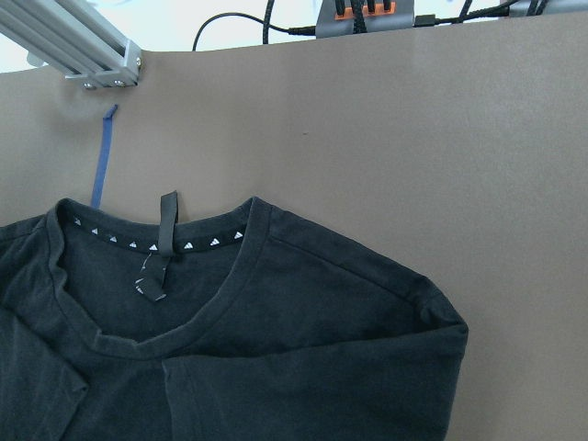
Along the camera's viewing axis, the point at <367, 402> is 25.8 centimeters out.
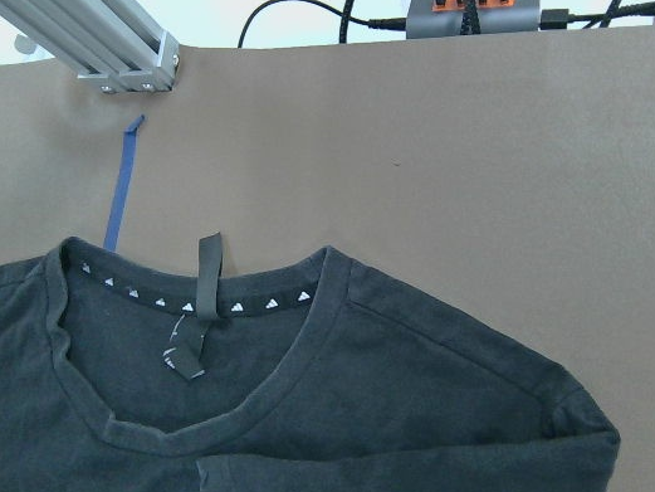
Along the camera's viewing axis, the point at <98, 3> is 31.8 centimeters out.
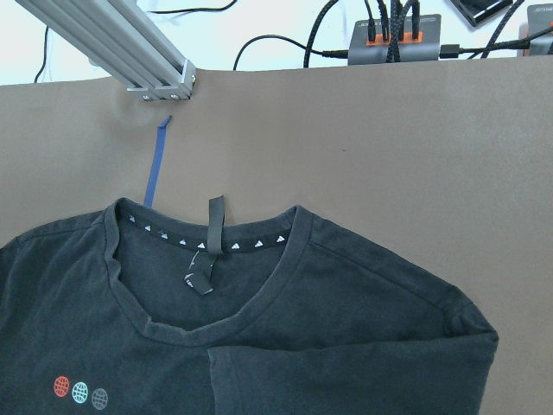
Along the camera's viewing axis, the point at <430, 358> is 26.4 centimeters out.
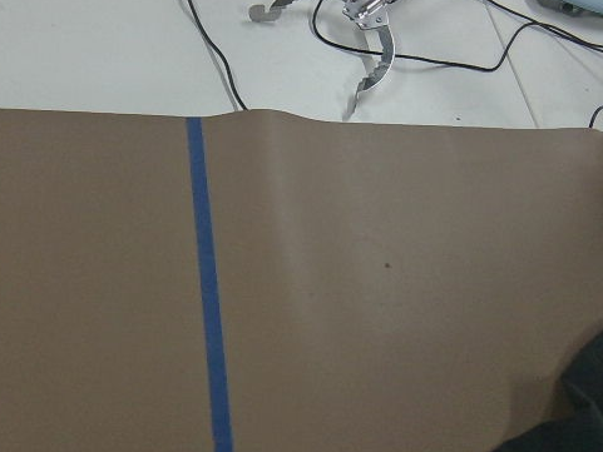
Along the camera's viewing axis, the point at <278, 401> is 33.6 centimeters out.
